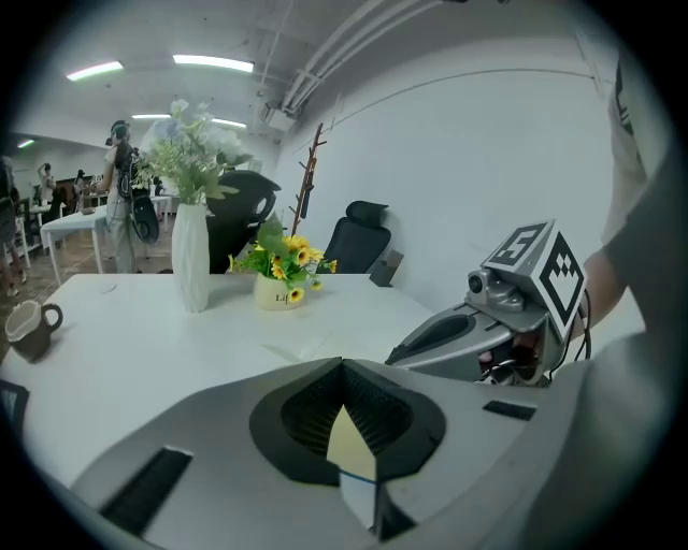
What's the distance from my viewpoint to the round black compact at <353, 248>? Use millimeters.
Not found

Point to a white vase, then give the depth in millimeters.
<191, 258>, 226 millimeters

